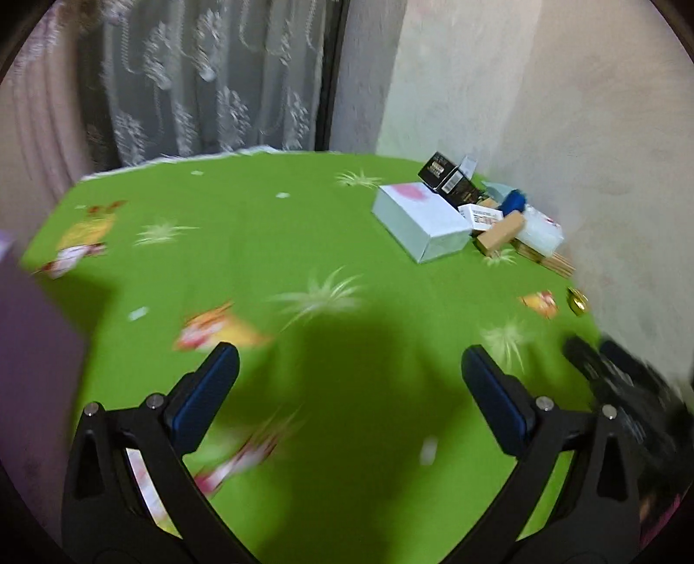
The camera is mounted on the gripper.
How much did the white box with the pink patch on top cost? Can't tell from the photo
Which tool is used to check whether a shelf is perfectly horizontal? A spirit level
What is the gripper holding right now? Nothing, it's empty
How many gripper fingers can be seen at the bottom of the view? Two
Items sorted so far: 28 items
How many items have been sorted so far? So far, 28 items have been sorted.
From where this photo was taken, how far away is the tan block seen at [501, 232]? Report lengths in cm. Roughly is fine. The depth is 27cm.
